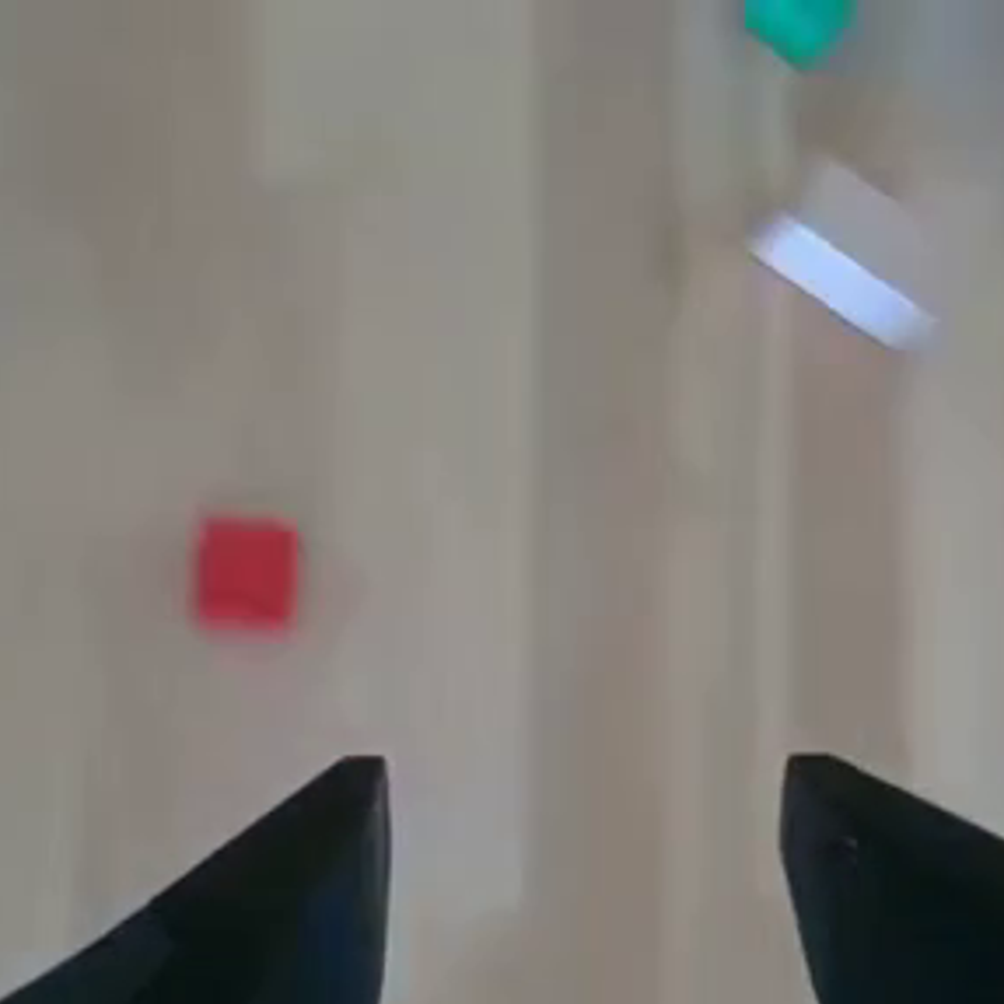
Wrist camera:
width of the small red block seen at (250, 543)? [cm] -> About 3.1 centimeters across.
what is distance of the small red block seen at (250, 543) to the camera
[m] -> The depth is 0.356 meters.
